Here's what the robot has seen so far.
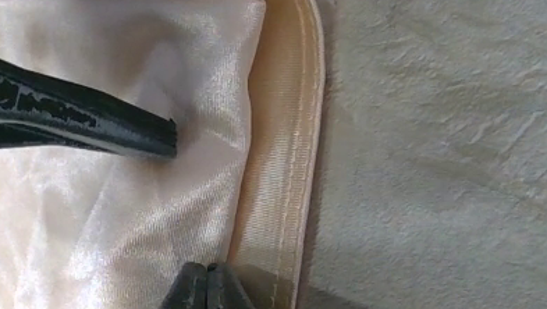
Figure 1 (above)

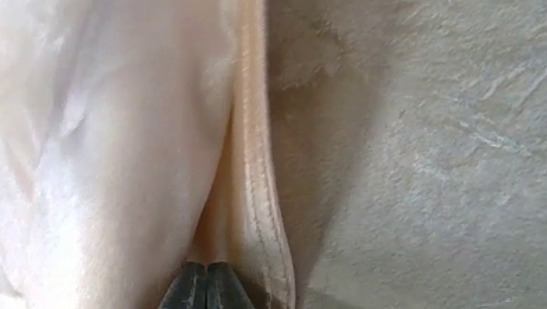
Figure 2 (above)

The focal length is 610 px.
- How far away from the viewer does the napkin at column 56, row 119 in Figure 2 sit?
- 177 mm from the camera.
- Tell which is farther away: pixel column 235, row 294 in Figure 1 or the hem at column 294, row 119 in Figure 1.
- That would be the hem at column 294, row 119 in Figure 1.
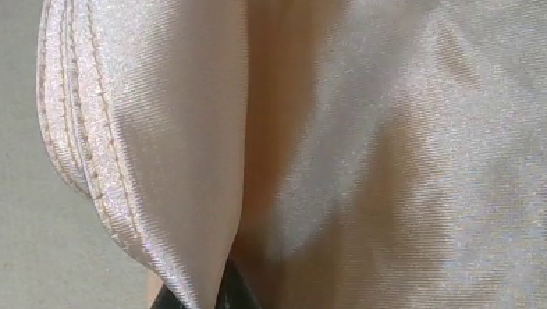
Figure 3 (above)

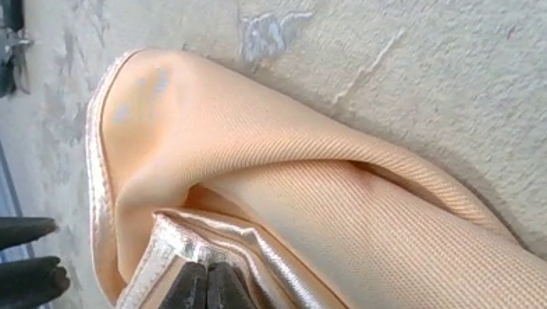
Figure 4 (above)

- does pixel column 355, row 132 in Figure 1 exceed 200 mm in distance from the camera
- No
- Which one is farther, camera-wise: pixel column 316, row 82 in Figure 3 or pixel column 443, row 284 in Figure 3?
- It's pixel column 316, row 82 in Figure 3.
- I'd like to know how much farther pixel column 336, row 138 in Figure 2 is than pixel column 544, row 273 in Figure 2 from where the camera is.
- I'd say 29 mm.
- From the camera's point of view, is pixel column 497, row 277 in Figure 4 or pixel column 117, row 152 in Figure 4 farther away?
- Pixel column 117, row 152 in Figure 4 is the more distant one.
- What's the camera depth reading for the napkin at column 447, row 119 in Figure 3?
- About 137 mm.
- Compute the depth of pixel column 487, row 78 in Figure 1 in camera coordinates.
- Pixel column 487, row 78 in Figure 1 sits about 116 mm away.
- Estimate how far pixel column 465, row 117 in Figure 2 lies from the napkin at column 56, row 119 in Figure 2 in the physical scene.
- About 117 mm apart.
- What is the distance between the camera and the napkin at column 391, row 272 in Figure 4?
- It's about 103 mm away.
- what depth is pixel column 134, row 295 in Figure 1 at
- Looks like 164 mm.
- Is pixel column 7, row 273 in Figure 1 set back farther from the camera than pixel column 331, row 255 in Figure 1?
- Yes
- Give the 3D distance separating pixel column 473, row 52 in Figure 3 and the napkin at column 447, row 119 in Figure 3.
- Just about 15 mm.
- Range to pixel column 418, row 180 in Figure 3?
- 138 mm, roughly.
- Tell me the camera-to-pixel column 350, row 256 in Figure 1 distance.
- 130 mm, roughly.
